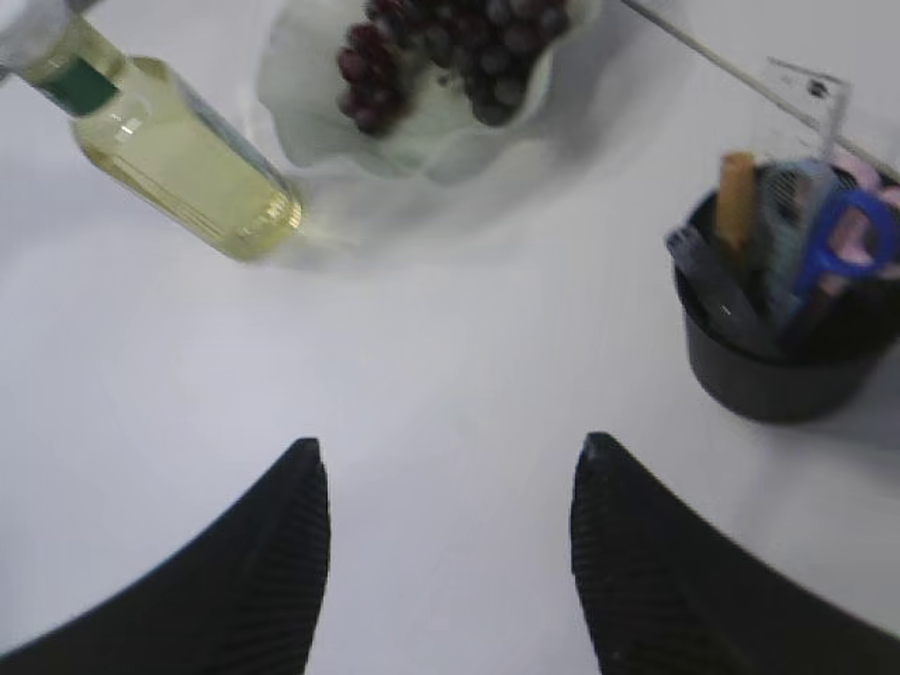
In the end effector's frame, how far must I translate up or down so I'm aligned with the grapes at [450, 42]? 4.8cm up.
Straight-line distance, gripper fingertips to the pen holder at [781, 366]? 15.9cm.
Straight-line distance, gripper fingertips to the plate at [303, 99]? 39.5cm.
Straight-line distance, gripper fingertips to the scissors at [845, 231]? 18.9cm.
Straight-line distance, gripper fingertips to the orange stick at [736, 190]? 17.6cm.
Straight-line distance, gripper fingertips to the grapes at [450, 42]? 34.4cm.
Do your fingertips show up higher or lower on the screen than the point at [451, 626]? Higher.
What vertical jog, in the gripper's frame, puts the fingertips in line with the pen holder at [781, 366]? 4.0cm down.
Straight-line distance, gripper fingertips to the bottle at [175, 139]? 31.2cm.
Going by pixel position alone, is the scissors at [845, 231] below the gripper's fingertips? No.
